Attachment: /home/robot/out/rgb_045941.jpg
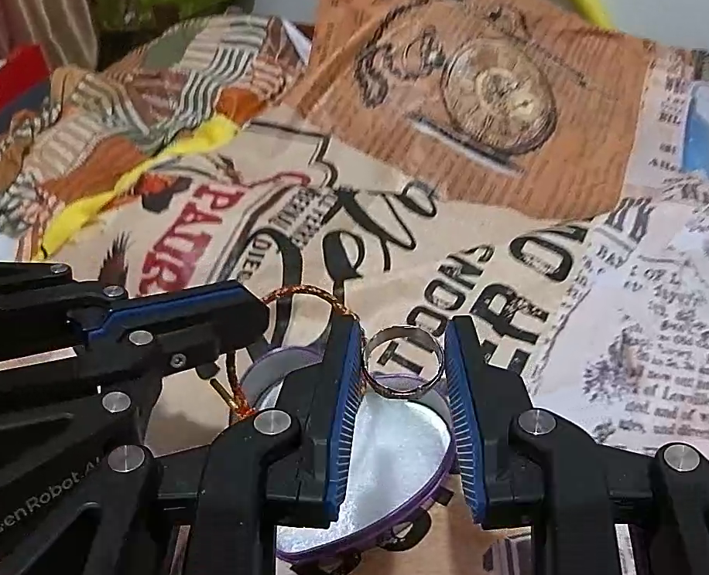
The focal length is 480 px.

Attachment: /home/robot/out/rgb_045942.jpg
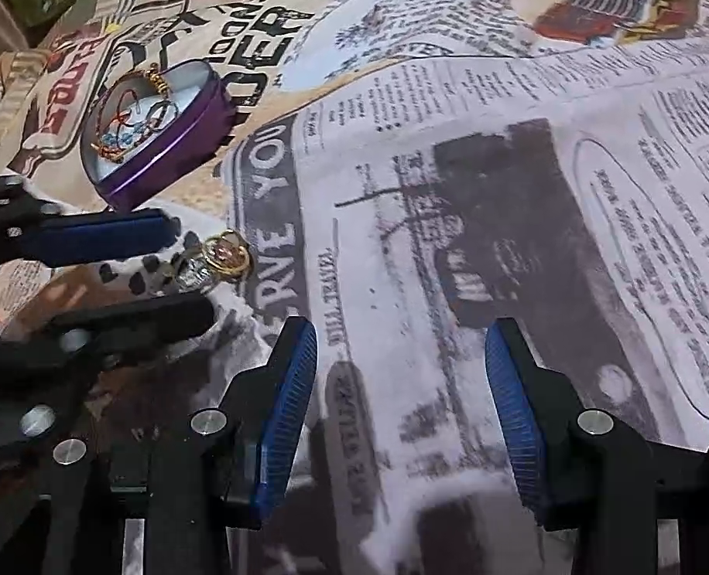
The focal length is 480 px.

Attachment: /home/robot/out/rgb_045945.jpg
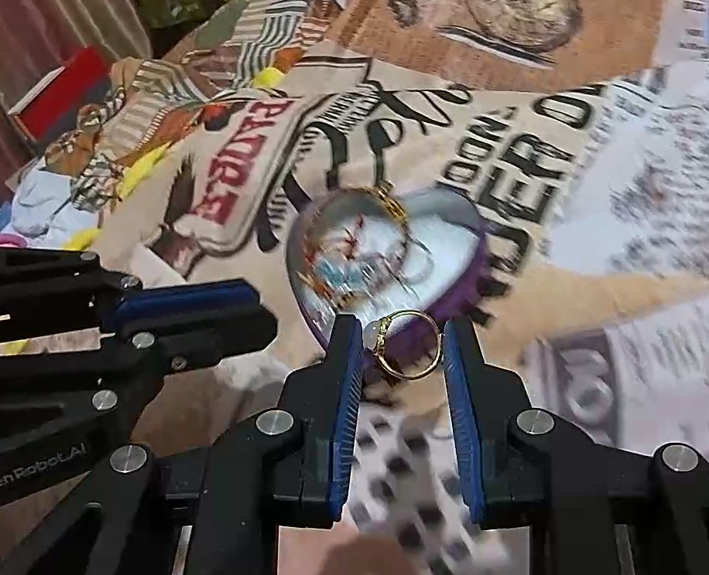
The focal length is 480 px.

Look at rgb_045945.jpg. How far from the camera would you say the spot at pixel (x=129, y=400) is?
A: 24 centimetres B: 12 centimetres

B: 12 centimetres

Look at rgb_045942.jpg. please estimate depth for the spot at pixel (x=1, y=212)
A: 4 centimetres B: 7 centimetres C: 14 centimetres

C: 14 centimetres

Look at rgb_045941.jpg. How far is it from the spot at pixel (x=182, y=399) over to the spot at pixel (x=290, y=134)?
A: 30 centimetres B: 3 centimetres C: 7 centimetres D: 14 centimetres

A: 30 centimetres

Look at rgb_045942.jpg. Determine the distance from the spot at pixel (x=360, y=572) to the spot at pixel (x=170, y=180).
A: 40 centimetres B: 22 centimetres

B: 22 centimetres

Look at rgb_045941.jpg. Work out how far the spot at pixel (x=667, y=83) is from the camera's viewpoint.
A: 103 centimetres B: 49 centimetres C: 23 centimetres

B: 49 centimetres

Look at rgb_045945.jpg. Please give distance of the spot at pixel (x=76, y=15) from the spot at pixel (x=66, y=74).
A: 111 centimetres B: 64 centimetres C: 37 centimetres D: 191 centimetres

B: 64 centimetres

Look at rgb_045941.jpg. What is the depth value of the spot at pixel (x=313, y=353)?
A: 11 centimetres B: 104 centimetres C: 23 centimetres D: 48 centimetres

C: 23 centimetres

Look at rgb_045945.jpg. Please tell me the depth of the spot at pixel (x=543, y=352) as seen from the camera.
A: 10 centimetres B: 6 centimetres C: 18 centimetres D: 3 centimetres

C: 18 centimetres

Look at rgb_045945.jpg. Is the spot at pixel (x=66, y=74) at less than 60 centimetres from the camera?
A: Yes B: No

B: No

